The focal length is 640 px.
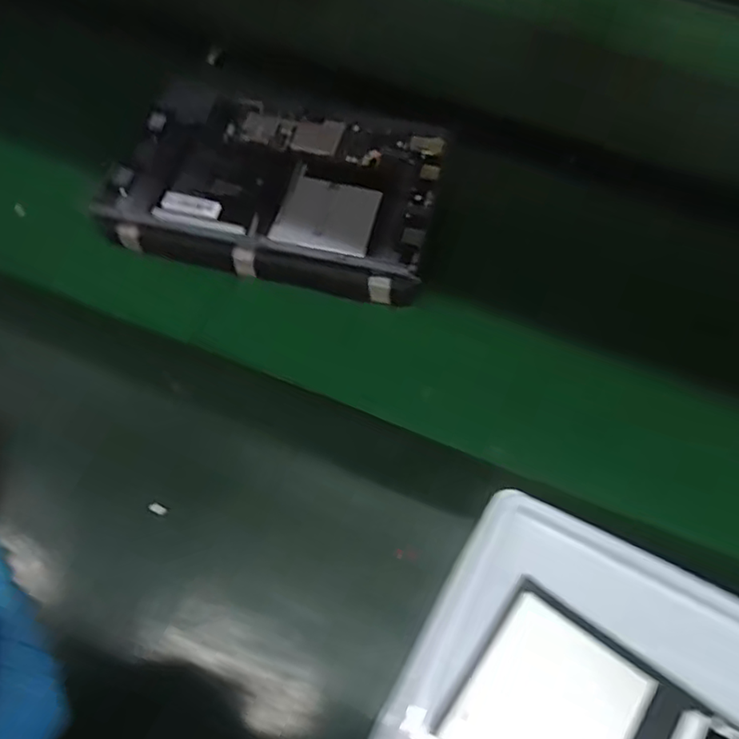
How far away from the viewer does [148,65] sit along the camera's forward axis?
2.281ft

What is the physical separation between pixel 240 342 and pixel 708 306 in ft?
1.275

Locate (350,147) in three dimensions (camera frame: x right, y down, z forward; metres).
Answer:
(-0.016, -0.184, 0.531)

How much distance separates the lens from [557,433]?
57.2cm

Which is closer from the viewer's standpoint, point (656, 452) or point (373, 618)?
point (373, 618)

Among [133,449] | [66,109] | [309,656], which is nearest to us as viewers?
[133,449]

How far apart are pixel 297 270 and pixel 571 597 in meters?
0.287

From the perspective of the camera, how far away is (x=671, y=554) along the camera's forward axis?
52.2 cm

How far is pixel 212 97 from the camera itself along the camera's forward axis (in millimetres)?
550

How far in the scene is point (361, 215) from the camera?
0.493m

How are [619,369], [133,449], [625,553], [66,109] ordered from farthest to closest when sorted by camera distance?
1. [66,109]
2. [619,369]
3. [133,449]
4. [625,553]

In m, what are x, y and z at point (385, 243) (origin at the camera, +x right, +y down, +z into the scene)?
(0.012, -0.093, 0.475)

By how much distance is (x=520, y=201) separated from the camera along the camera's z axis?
0.559m

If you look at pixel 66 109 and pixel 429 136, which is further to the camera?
pixel 66 109

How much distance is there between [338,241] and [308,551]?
23.1cm

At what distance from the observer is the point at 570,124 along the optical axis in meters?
0.546

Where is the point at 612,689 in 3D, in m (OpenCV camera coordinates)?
(0.120, 0.158, 0.316)

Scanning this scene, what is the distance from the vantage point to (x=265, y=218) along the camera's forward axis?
1.592 ft

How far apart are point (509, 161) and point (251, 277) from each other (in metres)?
0.244

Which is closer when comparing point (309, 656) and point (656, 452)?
point (309, 656)

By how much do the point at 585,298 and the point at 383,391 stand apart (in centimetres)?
19.9

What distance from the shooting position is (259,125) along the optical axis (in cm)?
53.9

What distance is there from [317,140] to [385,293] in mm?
162
